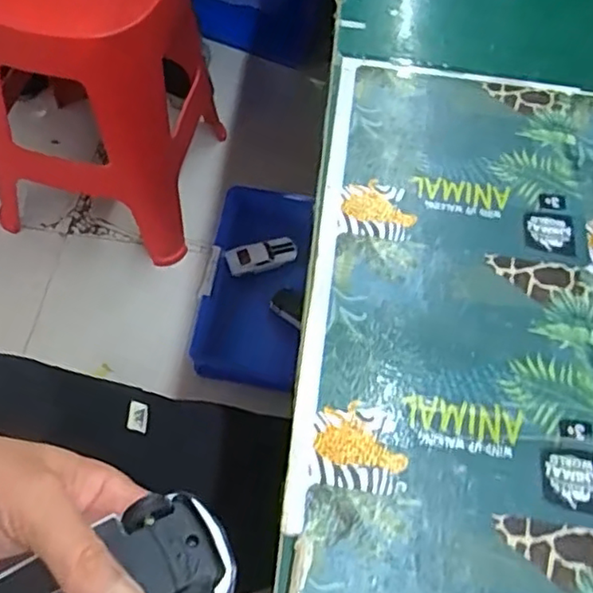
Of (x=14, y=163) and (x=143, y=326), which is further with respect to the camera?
(x=143, y=326)

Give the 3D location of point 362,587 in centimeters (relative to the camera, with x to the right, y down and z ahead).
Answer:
(2.7, 12.3, 27.6)

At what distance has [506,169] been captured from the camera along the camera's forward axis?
1.276 feet

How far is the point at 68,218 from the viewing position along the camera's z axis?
1214 millimetres

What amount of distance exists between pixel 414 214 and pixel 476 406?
118 millimetres

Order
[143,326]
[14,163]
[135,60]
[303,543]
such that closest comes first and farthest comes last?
[303,543] < [135,60] < [14,163] < [143,326]

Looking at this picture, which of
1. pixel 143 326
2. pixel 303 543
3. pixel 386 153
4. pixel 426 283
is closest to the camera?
pixel 303 543

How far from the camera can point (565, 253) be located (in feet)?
1.190

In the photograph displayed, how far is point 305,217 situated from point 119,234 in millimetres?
373

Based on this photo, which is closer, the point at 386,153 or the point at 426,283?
the point at 426,283

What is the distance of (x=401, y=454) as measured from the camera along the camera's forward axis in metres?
0.304

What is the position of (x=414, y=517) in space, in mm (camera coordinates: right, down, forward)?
(53, 99, 292)

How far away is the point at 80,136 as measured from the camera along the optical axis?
1372 millimetres

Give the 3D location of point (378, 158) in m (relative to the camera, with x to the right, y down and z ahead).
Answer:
(0.051, -0.087, 0.388)

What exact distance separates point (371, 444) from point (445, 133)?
0.207 metres

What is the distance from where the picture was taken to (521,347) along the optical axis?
335mm

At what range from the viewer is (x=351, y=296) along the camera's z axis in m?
0.342

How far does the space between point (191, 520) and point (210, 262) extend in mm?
891

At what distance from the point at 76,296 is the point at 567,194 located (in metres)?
0.984

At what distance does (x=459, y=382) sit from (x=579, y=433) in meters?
0.060

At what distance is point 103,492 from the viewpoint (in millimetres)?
281

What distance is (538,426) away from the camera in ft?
1.037

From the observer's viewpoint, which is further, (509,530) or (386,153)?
(386,153)
